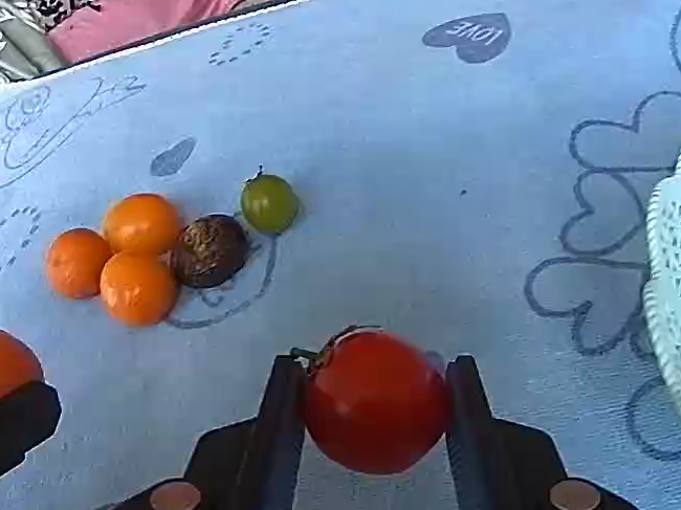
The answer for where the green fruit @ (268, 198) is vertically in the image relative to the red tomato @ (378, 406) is up.
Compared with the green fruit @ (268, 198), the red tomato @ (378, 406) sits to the right in the photo.
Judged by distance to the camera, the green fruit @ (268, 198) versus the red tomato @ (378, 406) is farther.
